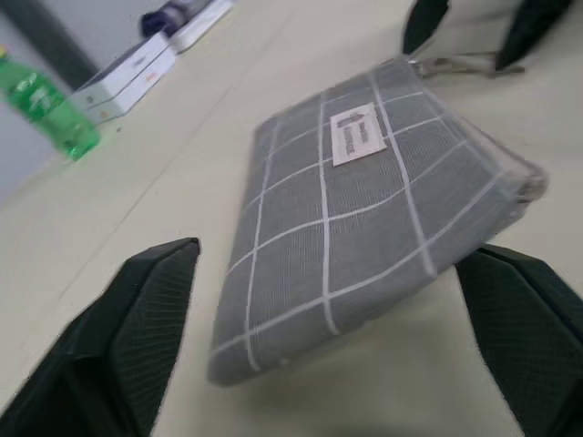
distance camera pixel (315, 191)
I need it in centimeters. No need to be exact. 16 centimeters
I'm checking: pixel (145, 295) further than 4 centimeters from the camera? yep
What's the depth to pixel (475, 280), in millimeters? 86 millimeters
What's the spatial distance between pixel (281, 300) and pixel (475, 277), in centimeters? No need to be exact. 6 centimeters
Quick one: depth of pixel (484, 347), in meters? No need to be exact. 0.08 meters
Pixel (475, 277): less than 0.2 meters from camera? yep
